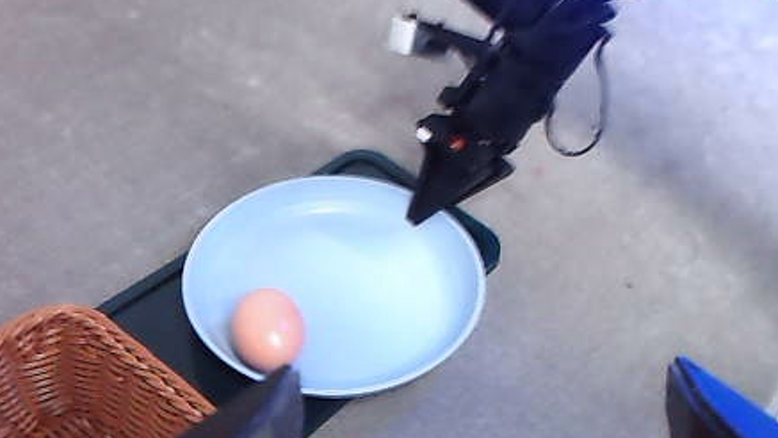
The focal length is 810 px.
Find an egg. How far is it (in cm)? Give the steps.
Position in the image: (266, 323)
Edge pixels: (230, 330), (303, 330)
Span in pixels = 303 − 230 = 73 px
Real span ≈ 4.6 cm
Distance from the camera = focal length × real span ÷ span in pixels = 810 × 4.6 ÷ 73 = 51.0 cm
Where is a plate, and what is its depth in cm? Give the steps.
Position in the image: (389, 291)
Edge pixels: (182, 286), (483, 286)
Span in pixels = 483 − 182 = 301 px
Real span ≈ 20.5 cm
Distance from the camera = focal length × real span ÷ span in pixels = 810 × 20.5 ÷ 301 = 55.2 cm
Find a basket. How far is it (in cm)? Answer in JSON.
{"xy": [75, 403], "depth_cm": 48.1}
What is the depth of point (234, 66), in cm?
74.4
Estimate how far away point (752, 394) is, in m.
0.578
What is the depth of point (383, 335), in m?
0.560
